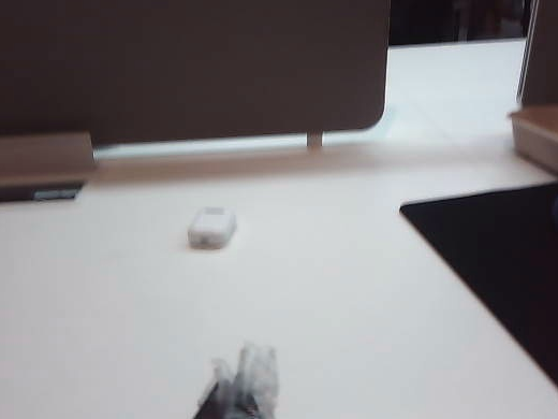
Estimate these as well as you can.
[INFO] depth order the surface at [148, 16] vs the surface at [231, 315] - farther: surface at [148, 16]
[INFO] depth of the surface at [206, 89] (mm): 678
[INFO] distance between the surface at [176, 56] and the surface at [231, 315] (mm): 394
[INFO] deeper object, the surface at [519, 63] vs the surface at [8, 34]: surface at [519, 63]
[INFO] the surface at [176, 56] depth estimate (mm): 654
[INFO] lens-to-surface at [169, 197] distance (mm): 613
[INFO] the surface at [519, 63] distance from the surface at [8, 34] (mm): 1079
